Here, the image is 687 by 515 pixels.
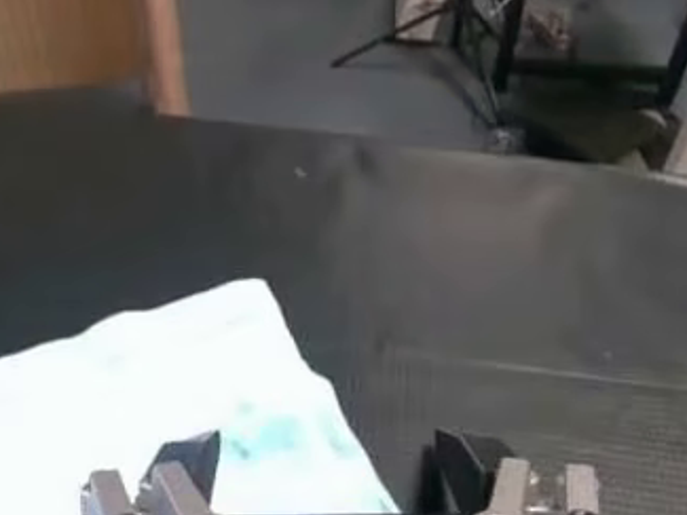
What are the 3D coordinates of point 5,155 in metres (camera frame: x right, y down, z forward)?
(-0.170, -0.051, 0.340)

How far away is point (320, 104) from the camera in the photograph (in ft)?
6.77

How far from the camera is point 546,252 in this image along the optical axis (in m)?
0.31

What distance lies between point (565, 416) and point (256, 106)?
6.203 feet

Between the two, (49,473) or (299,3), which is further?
(299,3)

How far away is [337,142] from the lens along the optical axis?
36.5 centimetres

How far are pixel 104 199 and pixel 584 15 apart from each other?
271.7 cm

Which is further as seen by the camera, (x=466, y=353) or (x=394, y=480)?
(x=466, y=353)

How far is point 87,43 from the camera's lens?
178.0 centimetres

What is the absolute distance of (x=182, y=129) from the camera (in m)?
0.37

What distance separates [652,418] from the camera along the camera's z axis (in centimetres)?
24.5

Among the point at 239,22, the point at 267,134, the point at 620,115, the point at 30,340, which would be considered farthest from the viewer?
the point at 239,22

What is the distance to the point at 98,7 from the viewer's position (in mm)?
1738

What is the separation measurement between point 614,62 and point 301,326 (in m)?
2.40

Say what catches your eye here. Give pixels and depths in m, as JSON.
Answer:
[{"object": "cloth", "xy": [43, 459], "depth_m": 0.231}]

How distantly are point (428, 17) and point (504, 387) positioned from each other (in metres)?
2.08

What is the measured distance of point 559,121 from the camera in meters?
1.98

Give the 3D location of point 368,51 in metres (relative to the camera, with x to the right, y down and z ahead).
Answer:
(0.079, -0.675, 2.325)
